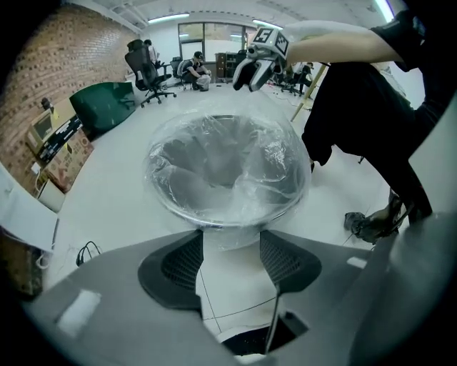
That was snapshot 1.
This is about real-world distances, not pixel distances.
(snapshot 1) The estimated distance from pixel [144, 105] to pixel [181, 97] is 0.8 m.
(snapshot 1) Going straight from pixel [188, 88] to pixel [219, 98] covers 1.7 m.
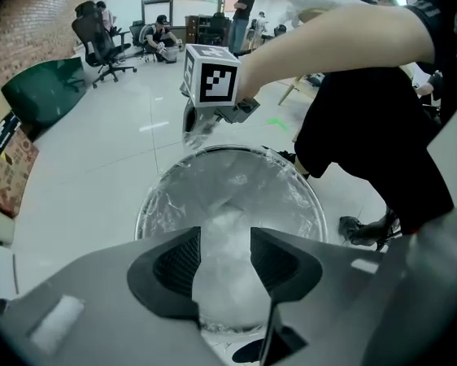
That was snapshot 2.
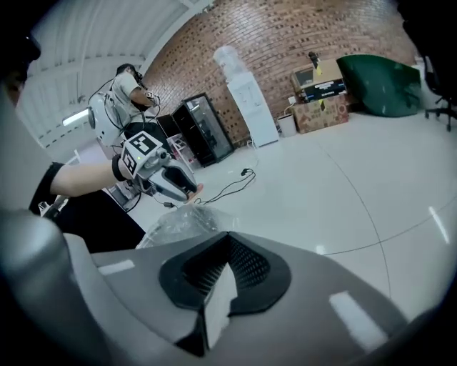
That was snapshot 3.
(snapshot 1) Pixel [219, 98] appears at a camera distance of 1.4 m.
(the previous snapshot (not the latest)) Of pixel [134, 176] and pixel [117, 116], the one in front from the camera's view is pixel [134, 176].
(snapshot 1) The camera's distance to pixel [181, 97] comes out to 1.6 m.
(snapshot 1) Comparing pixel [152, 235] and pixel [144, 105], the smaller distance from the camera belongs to pixel [152, 235].
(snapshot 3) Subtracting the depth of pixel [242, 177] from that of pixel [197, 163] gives 1.2 m.
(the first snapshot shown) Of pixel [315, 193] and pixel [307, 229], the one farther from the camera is pixel [315, 193].
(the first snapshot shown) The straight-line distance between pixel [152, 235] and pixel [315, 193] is 0.8 m.
